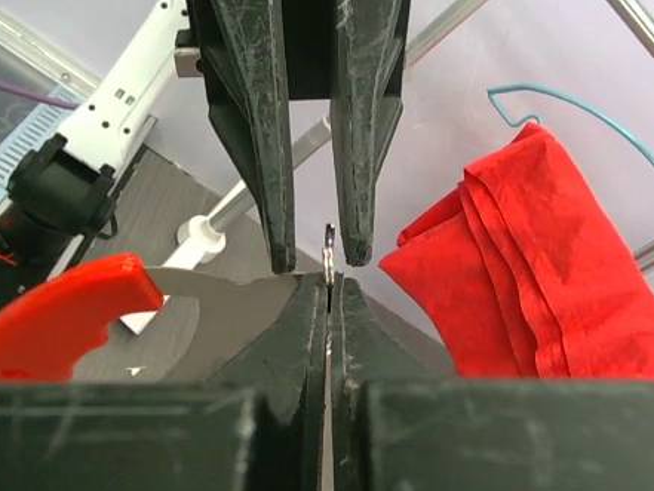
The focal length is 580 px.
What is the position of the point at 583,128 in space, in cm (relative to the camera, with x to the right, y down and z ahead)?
(35.8, -16.4, 79.6)

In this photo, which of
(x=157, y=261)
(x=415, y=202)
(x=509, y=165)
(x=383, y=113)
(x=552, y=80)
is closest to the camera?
(x=383, y=113)

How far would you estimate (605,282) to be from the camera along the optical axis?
607 millimetres

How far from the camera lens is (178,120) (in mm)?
822

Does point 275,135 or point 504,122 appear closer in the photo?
point 275,135

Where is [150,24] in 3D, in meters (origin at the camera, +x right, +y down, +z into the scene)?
(-0.153, -0.191, 0.497)

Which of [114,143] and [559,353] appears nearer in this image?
[114,143]

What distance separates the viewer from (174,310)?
2.243 ft

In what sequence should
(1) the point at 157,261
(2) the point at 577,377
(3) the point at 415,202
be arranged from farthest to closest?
(3) the point at 415,202, (1) the point at 157,261, (2) the point at 577,377

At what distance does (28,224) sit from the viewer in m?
0.544

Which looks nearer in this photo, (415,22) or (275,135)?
(275,135)

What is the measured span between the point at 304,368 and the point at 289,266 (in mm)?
62

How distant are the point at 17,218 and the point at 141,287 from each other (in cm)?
46.2

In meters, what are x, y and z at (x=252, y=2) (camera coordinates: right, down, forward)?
(-0.018, -0.060, 0.140)

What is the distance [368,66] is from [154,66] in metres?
0.410

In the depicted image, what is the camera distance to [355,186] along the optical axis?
0.142 meters

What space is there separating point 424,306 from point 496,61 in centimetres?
33.5

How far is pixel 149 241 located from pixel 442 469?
0.721 metres

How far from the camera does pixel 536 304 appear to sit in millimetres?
641

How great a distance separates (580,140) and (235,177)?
503mm

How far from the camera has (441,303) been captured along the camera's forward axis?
29.92 inches

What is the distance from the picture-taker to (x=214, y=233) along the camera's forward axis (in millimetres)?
745

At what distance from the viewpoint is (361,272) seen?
96.5 centimetres
